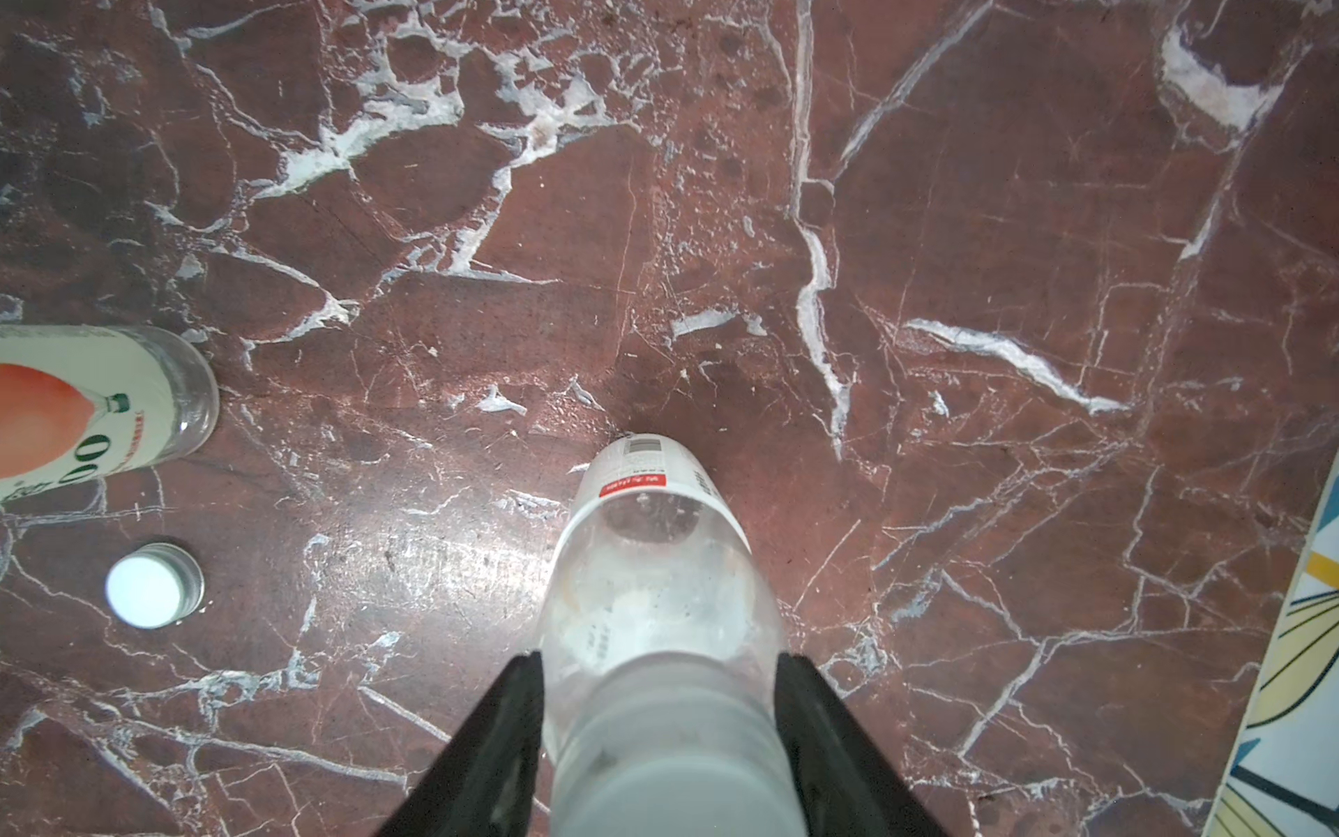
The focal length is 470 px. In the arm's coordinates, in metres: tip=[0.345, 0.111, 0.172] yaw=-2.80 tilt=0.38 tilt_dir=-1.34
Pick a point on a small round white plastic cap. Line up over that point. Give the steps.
Small round white plastic cap: pixel (146, 591)
Going straight down, the gripper lands at: (660, 680)
Gap right in the image: about -0.263 m
Gap up in the image: about -0.053 m (measured in the arm's xy plane; from this camera angle, the point appears above the landing spot)
Image right, in the arm's axes = (cos(yaw), sin(yaw)) = (cos(-2.80), sin(-2.80)) = (-0.942, -0.335)
Image up, in the arm's axes = (-sin(yaw), cos(yaw)) = (0.335, -0.942)
Move = gap right * image right + gap up * image up = -0.263 * (-0.942, -0.335) + (-0.053) * (0.335, -0.942) = (0.230, 0.138) m
New position = tip + move = (0.345, 0.111) + (0.230, 0.138) = (0.575, 0.249) m
Length of the move = sqrt(0.230^2 + 0.138^2) = 0.268 m
Already lined up (within 0.02 m)? 0.268 >= 0.02, so no
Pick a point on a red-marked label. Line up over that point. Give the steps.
Red-marked label: pixel (639, 480)
Going straight down, the gripper lands at: (660, 680)
Gap right in the image: about -0.004 m
Gap up in the image: about 0.022 m
Image right, in the arm's axes = (cos(yaw), sin(yaw)) = (cos(-2.80), sin(-2.80)) = (-0.942, -0.335)
Image up, in the arm's axes = (-sin(yaw), cos(yaw)) = (0.335, -0.942)
Move = gap right * image right + gap up * image up = -0.004 * (-0.942, -0.335) + 0.022 * (0.335, -0.942) = (0.011, -0.019) m
New position = tip + move = (0.345, 0.111) + (0.011, -0.019) = (0.356, 0.092) m
Length of the move = sqrt(0.011^2 + (-0.019)^2) = 0.022 m
Already lined up (within 0.02 m)? 0.022 >= 0.02, so no
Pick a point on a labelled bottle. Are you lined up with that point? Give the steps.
Labelled bottle: pixel (109, 396)
Going straight down, the gripper lands at: (660, 680)
Gap right in the image: about -0.224 m
Gap up in the image: about 0.046 m
Image right, in the arm's axes = (cos(yaw), sin(yaw)) = (cos(-2.80), sin(-2.80)) = (-0.942, -0.335)
Image up, in the arm's axes = (-sin(yaw), cos(yaw)) = (0.335, -0.942)
Move = gap right * image right + gap up * image up = -0.224 * (-0.942, -0.335) + 0.046 * (0.335, -0.942) = (0.226, 0.032) m
New position = tip + move = (0.345, 0.111) + (0.226, 0.032) = (0.571, 0.143) m
Length of the move = sqrt(0.226^2 + 0.032^2) = 0.228 m
Lined up (within 0.02 m)? 0.228 >= 0.02, so no
